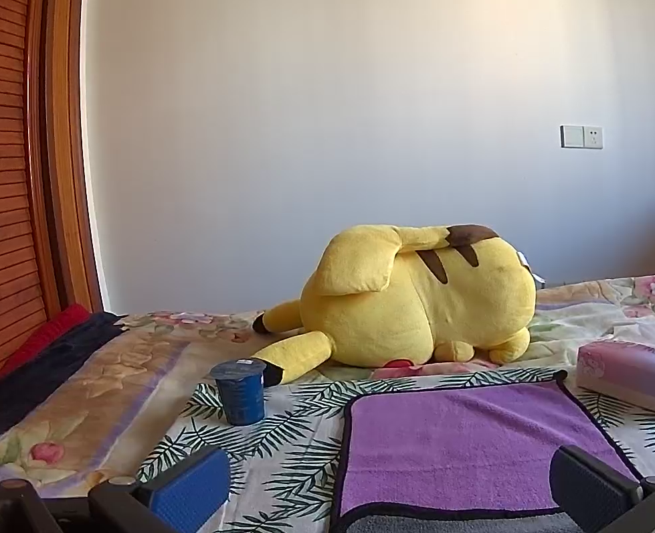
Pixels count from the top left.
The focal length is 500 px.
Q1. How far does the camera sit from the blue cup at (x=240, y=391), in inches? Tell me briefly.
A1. Roughly 21.9 inches.

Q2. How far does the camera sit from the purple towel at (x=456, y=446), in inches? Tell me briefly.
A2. Roughly 18.2 inches.

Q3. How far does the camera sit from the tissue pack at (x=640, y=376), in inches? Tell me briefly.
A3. Roughly 19.2 inches.

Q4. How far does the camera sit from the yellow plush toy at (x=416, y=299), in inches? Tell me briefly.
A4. Roughly 29.5 inches.

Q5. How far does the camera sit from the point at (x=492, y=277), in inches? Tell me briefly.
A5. Roughly 29.1 inches.

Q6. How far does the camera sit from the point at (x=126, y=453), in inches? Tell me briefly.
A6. Roughly 20.8 inches.

